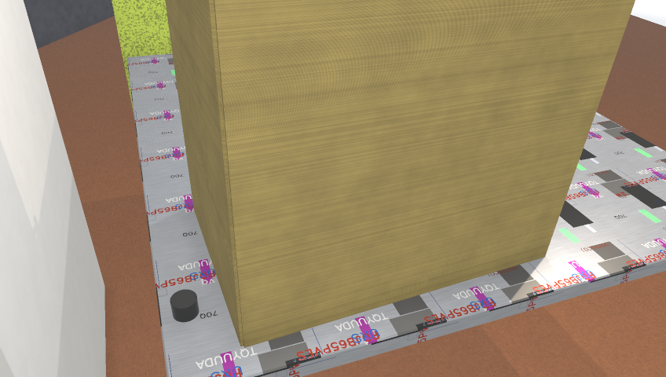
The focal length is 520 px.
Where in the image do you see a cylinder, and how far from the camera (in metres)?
(184, 305), 0.648 metres

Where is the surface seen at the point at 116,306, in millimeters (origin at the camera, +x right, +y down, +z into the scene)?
(-736, 402, 1758)

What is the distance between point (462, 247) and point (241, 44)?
41.9 cm

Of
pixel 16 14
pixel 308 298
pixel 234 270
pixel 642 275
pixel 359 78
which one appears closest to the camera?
pixel 359 78

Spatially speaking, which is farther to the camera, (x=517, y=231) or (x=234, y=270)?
(x=517, y=231)

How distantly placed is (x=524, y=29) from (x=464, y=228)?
0.259 metres

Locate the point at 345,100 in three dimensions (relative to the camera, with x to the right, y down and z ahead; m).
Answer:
(0.013, -0.085, 0.500)

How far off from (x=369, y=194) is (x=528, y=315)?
1444 mm

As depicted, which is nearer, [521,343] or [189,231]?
[189,231]

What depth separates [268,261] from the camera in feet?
1.875

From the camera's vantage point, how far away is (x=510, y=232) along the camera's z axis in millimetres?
724

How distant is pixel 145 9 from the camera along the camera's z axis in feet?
4.541

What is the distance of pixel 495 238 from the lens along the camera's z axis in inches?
28.27

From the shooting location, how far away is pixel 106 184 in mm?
2362

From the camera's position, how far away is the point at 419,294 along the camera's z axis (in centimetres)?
71.7

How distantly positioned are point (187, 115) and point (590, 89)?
51.4 cm

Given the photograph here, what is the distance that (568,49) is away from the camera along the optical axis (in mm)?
581

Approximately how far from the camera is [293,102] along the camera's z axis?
0.478 meters
